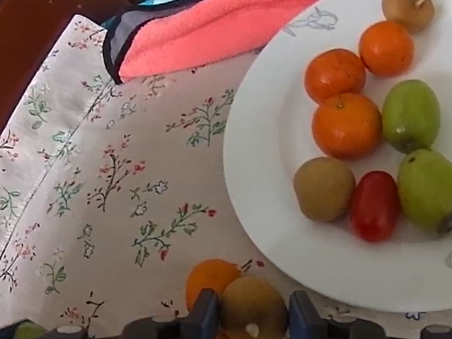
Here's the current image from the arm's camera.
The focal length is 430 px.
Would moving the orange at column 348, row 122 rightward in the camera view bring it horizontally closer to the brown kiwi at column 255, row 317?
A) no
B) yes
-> A) no
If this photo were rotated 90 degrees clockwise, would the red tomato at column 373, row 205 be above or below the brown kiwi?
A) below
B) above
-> A) below
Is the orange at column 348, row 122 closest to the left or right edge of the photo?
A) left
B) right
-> B) right
